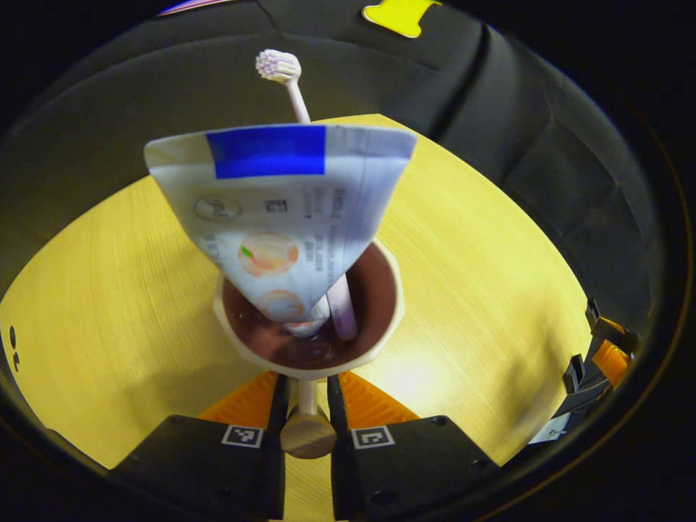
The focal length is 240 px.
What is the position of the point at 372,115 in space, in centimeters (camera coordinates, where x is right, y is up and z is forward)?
(6.6, 34.6, 40.0)

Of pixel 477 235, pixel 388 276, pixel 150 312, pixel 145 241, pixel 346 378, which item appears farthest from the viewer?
pixel 477 235

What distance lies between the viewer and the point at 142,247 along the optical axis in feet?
0.617

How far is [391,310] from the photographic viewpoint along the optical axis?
0.296 ft

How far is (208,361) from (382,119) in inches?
21.32

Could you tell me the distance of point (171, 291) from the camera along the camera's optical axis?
176 mm

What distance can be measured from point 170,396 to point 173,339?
6.4 cm

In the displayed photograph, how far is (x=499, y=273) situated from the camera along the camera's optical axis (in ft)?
0.869

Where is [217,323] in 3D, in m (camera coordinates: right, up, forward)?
(-0.114, -0.064, 0.175)

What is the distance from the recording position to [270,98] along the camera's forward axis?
9.20 inches

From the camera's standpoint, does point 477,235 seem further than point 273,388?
Yes

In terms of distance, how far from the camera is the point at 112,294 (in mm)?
152

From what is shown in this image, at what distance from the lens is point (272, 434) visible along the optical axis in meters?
0.062

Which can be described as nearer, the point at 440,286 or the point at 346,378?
the point at 346,378

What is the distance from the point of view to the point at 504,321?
0.736 feet

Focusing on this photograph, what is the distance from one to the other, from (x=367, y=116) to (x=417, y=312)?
43.3 cm

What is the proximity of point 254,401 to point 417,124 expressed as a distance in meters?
0.676
